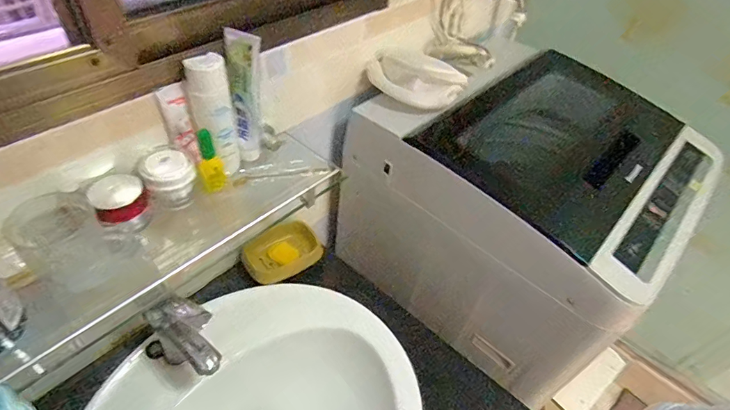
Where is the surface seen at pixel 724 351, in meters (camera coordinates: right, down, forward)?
(1.185, 0.485, 1.421)

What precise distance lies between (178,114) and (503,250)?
536 millimetres

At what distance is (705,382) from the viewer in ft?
4.77

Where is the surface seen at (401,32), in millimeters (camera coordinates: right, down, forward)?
(70, -339, 844)

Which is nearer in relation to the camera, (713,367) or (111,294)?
(111,294)

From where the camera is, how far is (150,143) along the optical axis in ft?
1.82

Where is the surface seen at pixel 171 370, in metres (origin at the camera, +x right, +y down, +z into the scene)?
(-0.311, 0.267, 0.668)

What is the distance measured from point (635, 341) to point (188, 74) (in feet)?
5.43

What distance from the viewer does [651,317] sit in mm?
1450

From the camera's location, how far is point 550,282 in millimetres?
672

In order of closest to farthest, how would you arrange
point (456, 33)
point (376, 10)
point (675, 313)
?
point (376, 10) < point (456, 33) < point (675, 313)

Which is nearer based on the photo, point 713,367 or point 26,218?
point 26,218

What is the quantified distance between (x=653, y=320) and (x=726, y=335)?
198 mm

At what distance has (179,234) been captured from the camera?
0.62 metres

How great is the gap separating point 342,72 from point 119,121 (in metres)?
0.41

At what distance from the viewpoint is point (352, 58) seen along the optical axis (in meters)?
0.80

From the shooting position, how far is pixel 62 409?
0.58m

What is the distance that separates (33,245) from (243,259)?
0.38 meters

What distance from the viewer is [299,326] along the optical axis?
2.421 feet

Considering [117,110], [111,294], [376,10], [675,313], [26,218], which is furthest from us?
[675,313]

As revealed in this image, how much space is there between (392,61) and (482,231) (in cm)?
36.7

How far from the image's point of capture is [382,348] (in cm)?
74.3

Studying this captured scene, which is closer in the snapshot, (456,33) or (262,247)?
(262,247)
